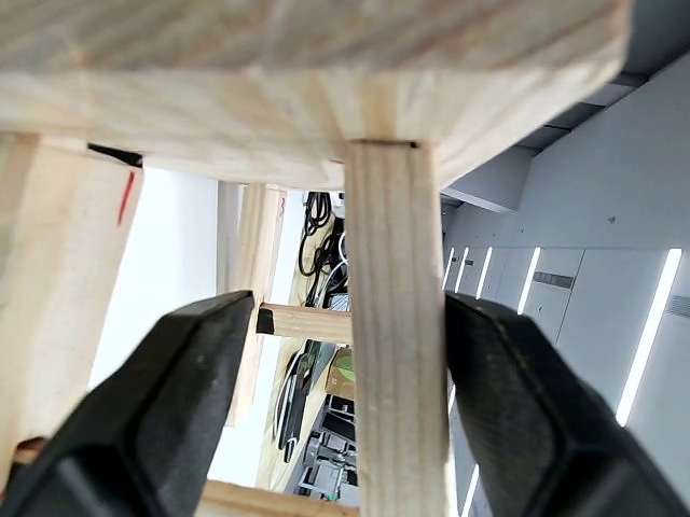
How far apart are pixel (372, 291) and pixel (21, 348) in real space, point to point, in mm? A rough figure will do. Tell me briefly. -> They're about 97 millimeters apart.
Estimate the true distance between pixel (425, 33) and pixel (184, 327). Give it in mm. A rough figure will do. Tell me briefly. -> About 70 millimeters apart.
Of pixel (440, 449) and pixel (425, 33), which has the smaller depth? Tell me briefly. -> The closer one is pixel (425, 33).
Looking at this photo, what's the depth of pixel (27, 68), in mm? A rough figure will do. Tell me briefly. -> Estimated at 57 millimeters.
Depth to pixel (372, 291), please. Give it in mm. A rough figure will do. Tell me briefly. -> I'd estimate 80 millimeters.
